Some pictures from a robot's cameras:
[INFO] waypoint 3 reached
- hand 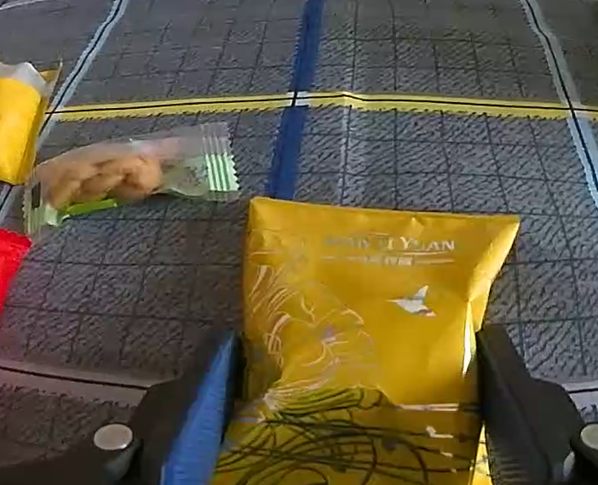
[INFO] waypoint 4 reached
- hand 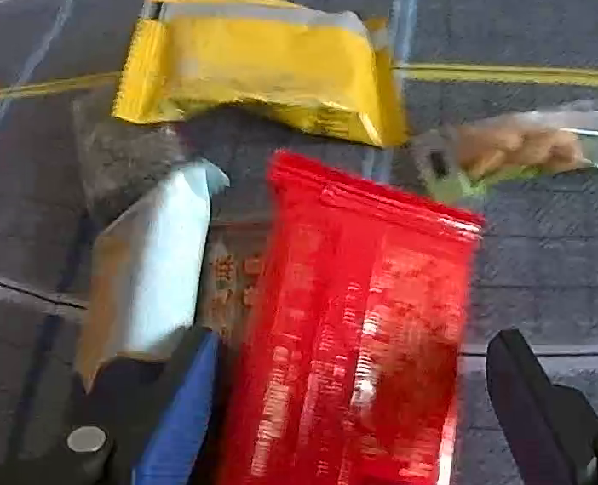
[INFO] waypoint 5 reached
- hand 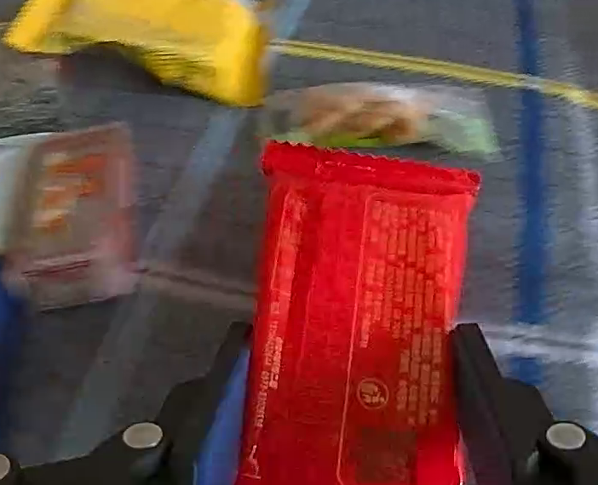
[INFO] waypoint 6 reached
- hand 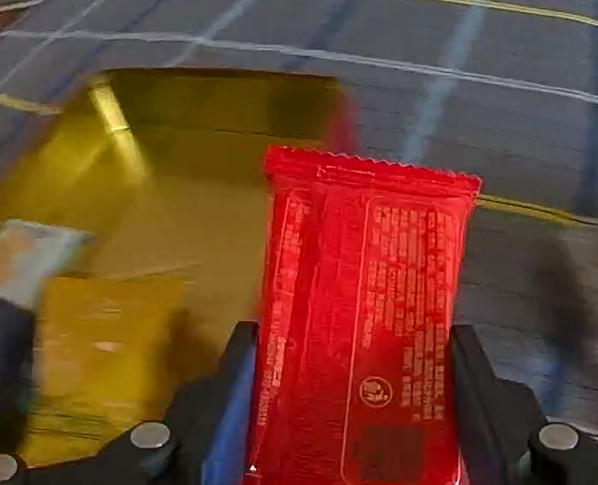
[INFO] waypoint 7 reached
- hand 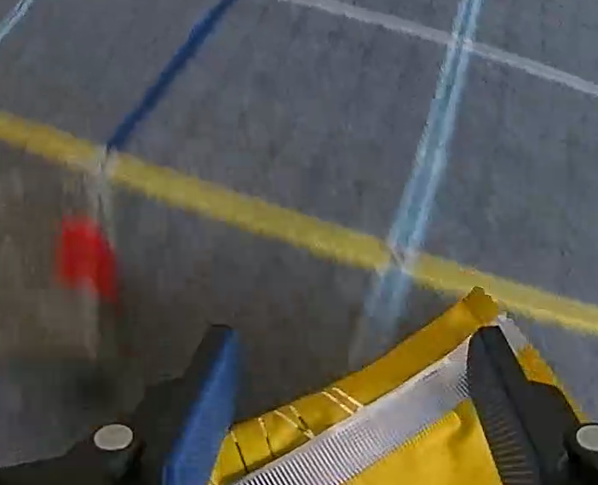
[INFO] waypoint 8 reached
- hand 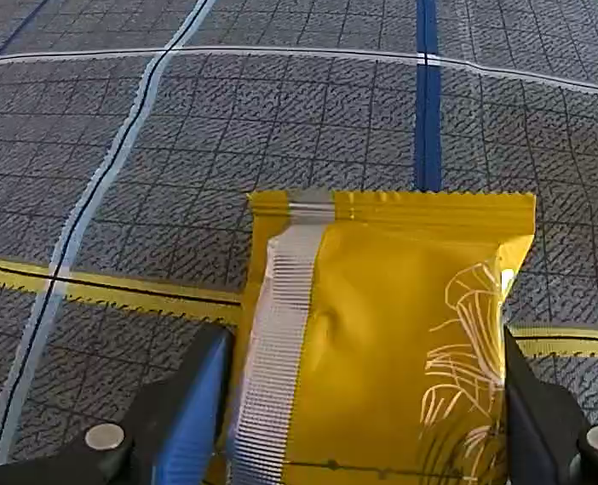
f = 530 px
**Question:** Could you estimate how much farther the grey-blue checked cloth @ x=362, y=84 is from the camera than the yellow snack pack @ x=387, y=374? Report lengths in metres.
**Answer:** 0.086 meters

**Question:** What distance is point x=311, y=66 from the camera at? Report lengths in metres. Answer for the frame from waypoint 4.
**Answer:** 0.176 meters

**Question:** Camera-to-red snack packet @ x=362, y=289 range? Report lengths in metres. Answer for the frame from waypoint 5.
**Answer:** 0.115 meters

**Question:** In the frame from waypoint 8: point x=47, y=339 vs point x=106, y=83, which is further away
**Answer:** point x=106, y=83

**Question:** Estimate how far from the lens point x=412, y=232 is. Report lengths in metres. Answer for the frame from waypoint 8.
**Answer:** 0.117 meters

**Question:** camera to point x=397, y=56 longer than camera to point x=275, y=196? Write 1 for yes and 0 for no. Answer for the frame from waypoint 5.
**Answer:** 1

